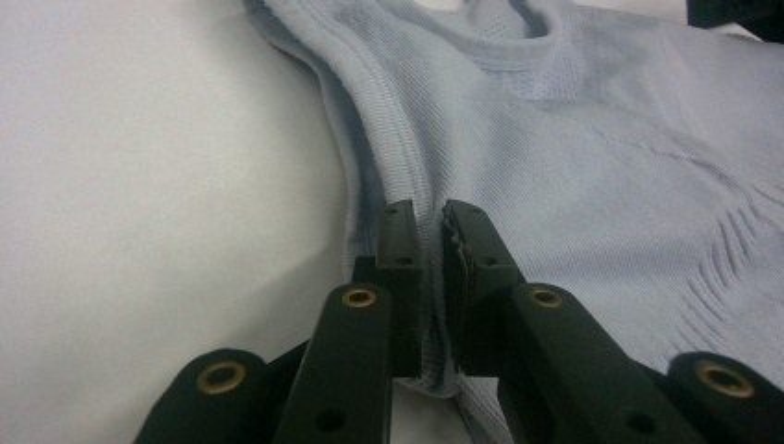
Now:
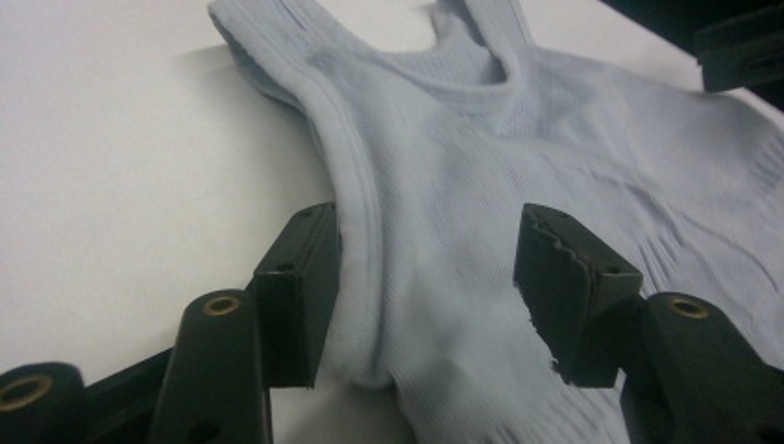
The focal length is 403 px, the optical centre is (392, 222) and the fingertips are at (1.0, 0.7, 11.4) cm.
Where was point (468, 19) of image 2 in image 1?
out of view
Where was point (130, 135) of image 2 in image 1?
[145, 90]
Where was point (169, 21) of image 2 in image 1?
out of view
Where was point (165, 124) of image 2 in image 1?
[179, 79]
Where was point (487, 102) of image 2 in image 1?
[526, 57]
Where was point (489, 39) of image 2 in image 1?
out of view
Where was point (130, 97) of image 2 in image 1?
[140, 47]
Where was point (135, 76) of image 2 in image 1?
[143, 24]
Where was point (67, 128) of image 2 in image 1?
[78, 78]
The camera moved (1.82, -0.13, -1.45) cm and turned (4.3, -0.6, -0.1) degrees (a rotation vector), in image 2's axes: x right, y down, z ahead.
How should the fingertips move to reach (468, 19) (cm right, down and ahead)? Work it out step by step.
In image 1: out of view, so can't triangulate
Estimated depth ≈ 28.2 cm
Right of the camera ≈ 5.4 cm
Down from the camera ≈ -14.4 cm
Offset = (right, down, depth) - fingertips = (5.4, -14.4, 28.2) - (1.0, 0.7, 11.4) = (4.4, -15.1, 16.8) cm
Between the fingers? no
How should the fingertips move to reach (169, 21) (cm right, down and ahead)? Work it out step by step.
In image 1: out of view, so can't triangulate
Estimated depth ≈ 22.9 cm
Right of the camera ≈ -12.8 cm
Down from the camera ≈ -11.6 cm
Offset = (right, down, depth) - fingertips = (-12.8, -11.6, 22.9) - (1.0, 0.7, 11.4) = (-13.8, -12.3, 11.5) cm
Between the fingers? no
